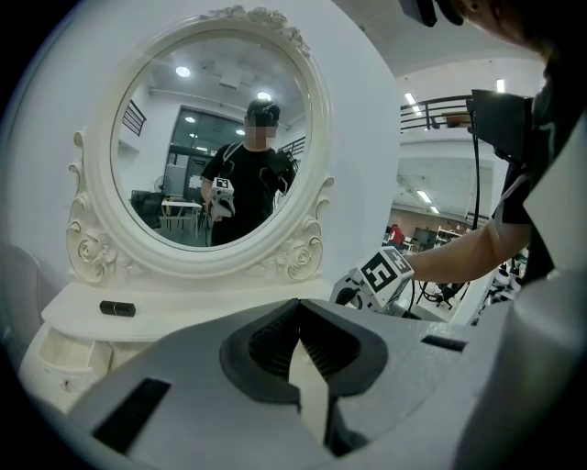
### If you measured from the camera, how much farther would the point at (369, 234) be than the point at (400, 262)? In millimeters, please. A rough figure will do. Don't use digits.
four hundred three millimetres

### depth from camera for the point at (383, 151)
In millimeters, please. A rough figure will do. Don't use digits.
five hundred twenty-four millimetres

### how far the point at (352, 190) from the point at (415, 151)
In millimeters, please. A rough figure will do. Don't use digits.
two thousand seven hundred fourteen millimetres

### camera-to-point at (352, 190) minus camera-to-point at (177, 269)? In millimeters, please. A rough figure will do. Don't use digits.
two hundred forty-six millimetres

